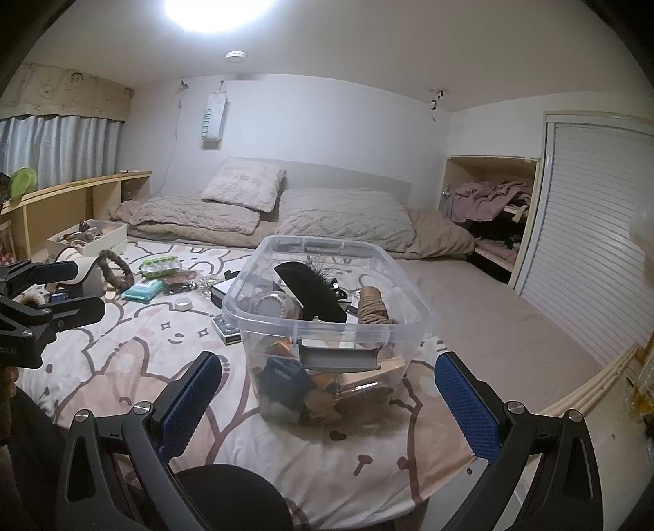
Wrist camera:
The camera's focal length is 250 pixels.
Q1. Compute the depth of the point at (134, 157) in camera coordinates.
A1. About 116.7 cm.

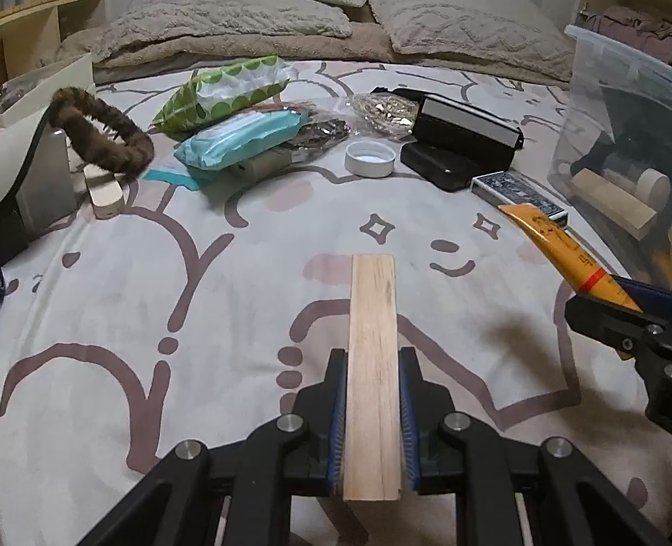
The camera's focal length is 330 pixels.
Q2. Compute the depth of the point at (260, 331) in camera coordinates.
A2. About 18.8 cm.

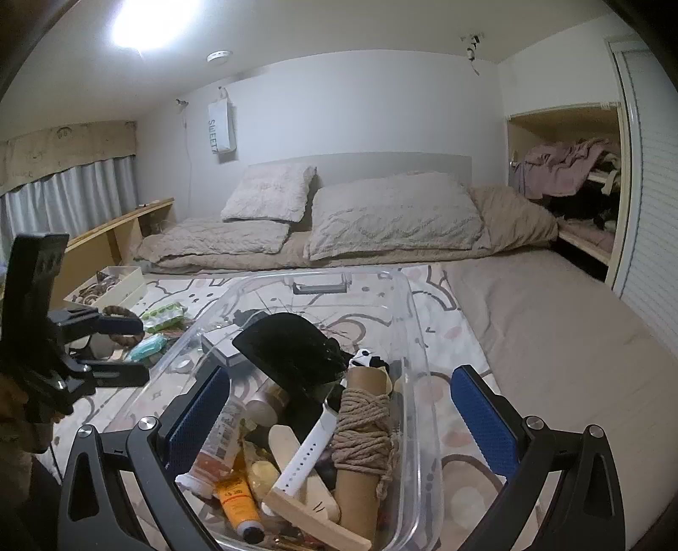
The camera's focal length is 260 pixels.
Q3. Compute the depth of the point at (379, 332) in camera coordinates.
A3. About 56.7 cm.

